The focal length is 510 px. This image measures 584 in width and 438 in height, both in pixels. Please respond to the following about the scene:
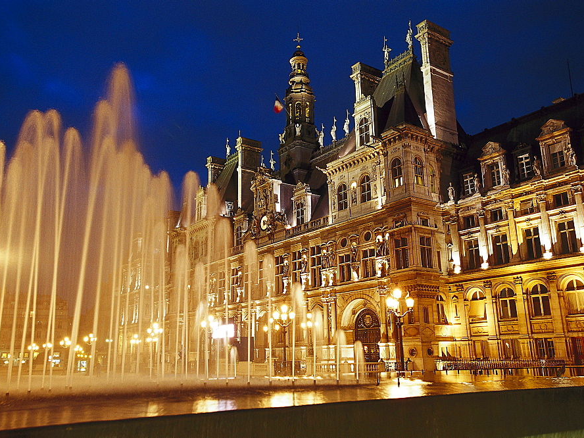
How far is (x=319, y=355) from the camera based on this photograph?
145ft

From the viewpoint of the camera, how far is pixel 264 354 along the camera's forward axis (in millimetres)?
51136

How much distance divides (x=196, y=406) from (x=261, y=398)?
3.32 metres

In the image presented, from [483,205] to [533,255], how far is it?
206 inches

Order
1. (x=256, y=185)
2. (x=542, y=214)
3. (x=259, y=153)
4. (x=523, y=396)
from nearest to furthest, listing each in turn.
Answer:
(x=523, y=396), (x=542, y=214), (x=256, y=185), (x=259, y=153)

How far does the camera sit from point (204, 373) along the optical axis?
50590 mm

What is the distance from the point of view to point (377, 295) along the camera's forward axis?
40.6 metres

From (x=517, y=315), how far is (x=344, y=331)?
13.8 metres

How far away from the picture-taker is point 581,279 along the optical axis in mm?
32018

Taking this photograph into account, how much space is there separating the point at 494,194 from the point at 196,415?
111ft

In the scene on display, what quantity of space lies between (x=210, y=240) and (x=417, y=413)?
55994mm

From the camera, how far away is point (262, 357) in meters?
50.9

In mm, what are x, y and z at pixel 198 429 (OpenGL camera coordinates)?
(-1479, -3349, -8051)

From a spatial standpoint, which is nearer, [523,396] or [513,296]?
[523,396]

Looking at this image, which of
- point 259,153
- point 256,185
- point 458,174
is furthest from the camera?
point 259,153

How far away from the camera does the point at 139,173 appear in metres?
40.6

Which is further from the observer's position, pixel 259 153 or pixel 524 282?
pixel 259 153

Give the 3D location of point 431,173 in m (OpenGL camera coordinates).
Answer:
(11.30, 3.70, -41.12)

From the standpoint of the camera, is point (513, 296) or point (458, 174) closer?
point (513, 296)

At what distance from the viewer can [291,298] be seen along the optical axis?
49313 millimetres

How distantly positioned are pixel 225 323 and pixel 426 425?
49.2m

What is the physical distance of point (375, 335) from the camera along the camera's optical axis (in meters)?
41.7

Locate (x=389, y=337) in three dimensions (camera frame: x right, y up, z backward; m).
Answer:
(7.32, -8.85, -38.09)
